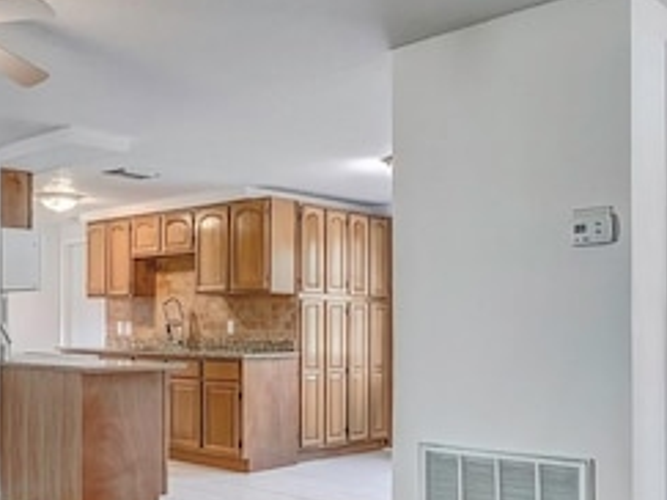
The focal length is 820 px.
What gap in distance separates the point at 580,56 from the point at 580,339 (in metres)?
0.97

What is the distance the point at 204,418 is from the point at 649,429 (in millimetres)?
4491

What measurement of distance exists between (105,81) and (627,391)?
2586mm

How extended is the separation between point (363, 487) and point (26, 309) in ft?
16.1

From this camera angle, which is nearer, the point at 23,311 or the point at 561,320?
the point at 561,320

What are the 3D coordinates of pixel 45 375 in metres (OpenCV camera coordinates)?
(-1.77, 0.76, 4.75)

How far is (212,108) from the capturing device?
4.31 meters

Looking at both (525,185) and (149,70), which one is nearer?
(525,185)

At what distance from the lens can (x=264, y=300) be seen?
7.30 meters

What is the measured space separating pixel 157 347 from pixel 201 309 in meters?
0.56

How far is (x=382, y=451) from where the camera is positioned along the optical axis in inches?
302

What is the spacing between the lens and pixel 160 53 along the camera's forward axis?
343cm

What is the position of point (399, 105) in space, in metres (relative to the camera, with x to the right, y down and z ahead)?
(0.25, -0.59, 3.45)

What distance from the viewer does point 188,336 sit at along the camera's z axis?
310 inches

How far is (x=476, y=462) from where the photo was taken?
311cm

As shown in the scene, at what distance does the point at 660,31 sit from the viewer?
3096 mm

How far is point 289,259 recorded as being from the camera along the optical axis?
22.8 ft

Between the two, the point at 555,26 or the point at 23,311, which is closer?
the point at 555,26

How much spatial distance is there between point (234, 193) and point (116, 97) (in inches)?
116

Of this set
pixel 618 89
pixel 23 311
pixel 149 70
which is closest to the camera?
pixel 618 89

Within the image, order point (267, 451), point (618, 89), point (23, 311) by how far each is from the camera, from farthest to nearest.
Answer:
1. point (23, 311)
2. point (267, 451)
3. point (618, 89)

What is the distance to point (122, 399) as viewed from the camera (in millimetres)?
4712

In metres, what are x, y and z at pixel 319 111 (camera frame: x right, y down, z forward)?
(-0.10, -0.74, 4.47)
